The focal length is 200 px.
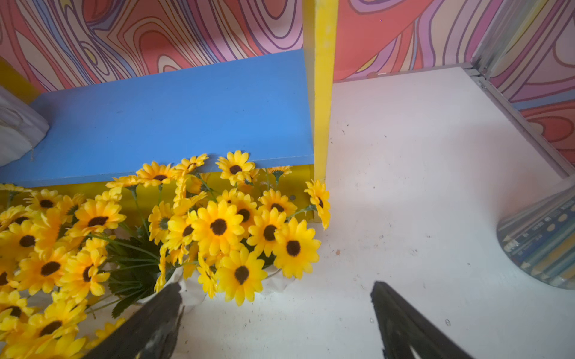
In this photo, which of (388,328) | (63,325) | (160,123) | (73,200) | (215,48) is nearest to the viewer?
(388,328)

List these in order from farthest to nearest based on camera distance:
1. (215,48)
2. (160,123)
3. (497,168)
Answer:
(215,48) → (497,168) → (160,123)

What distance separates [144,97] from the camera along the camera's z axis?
0.305 m

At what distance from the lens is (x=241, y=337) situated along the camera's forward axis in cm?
24.1

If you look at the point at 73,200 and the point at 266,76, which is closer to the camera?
the point at 73,200

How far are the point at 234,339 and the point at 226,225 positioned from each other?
0.539 ft

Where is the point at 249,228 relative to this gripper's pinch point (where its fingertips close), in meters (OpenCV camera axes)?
(-0.024, -0.014, 0.066)

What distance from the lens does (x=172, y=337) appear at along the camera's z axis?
0.284ft

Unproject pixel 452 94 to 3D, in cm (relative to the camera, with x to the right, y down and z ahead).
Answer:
(35.3, -15.9, 40.7)

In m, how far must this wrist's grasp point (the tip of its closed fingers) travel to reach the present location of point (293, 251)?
0.054

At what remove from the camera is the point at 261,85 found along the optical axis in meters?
0.273

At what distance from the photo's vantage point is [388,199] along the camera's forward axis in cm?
30.7

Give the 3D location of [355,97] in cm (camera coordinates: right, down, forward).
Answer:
(17.5, -17.1, 45.1)

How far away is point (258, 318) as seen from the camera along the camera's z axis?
0.250 m

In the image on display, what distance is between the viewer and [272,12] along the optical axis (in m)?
0.432

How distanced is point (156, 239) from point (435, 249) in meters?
0.331

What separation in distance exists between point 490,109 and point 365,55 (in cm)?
26.5

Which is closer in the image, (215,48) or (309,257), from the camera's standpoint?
(309,257)

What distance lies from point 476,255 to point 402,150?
0.171 meters

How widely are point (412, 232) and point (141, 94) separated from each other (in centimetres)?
44.0

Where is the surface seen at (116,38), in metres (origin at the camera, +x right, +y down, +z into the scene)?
(-0.382, -0.311, 0.475)

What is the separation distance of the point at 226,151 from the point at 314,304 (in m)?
0.202

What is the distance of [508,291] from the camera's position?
226 mm

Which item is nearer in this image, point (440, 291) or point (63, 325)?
point (63, 325)

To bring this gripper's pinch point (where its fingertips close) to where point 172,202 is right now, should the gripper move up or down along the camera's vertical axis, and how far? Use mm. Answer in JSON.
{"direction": "up", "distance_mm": 28}

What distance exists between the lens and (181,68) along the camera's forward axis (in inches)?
20.56

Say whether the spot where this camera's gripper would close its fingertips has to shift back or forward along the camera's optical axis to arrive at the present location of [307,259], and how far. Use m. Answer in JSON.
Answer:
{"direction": "forward", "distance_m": 0.052}
